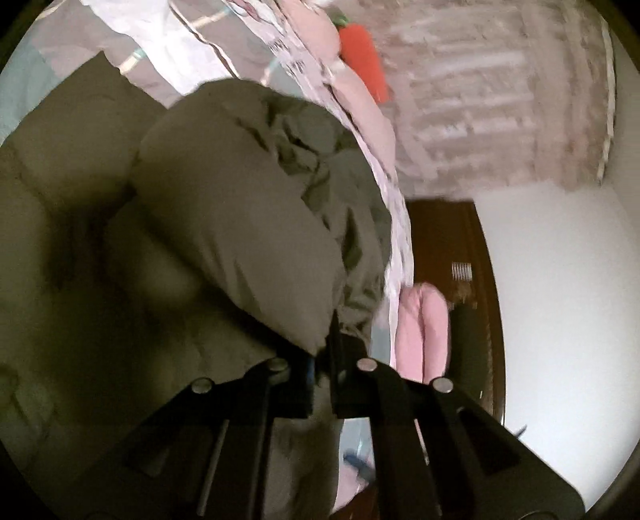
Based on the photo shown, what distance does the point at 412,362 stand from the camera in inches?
33.88

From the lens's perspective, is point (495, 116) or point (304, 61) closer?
point (304, 61)

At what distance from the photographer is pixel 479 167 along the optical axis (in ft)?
4.64

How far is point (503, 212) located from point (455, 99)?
3.108ft

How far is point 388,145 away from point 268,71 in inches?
36.07

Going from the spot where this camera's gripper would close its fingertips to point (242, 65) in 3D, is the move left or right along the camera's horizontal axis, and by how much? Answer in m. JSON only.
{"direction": "left", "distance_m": 0.151}

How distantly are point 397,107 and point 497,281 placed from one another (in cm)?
128.5

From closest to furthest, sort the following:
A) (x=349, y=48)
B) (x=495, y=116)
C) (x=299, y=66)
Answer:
1. (x=299, y=66)
2. (x=349, y=48)
3. (x=495, y=116)

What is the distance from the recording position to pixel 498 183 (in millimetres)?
1464

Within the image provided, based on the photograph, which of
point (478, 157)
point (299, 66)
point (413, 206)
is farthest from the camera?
point (413, 206)

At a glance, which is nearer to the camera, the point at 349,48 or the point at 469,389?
the point at 469,389

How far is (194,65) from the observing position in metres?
0.25

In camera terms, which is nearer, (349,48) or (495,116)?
(349,48)

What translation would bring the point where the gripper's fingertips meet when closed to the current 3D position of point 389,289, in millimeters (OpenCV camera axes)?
(260, 100, 785)

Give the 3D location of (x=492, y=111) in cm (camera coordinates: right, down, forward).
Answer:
(103.7, -87.2, 102.7)

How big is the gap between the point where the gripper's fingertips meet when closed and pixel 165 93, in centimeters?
31.3

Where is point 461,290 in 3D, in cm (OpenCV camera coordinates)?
(89.9, 22.7, 138.1)

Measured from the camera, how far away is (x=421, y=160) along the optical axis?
1491 mm

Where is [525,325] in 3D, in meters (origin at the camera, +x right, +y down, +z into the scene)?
(1.320, 0.455, 1.131)

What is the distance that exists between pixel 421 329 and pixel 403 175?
1107 millimetres

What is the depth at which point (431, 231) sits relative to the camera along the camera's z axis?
5.472ft

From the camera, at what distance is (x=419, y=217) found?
1755mm

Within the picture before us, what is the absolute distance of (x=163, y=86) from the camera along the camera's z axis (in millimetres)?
204

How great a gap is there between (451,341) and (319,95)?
1.05m

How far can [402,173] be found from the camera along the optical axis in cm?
159.1

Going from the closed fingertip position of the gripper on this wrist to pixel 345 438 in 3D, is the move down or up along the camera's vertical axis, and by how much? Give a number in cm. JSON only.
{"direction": "down", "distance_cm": 38.2}

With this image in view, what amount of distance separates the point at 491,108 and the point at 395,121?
25.02 inches
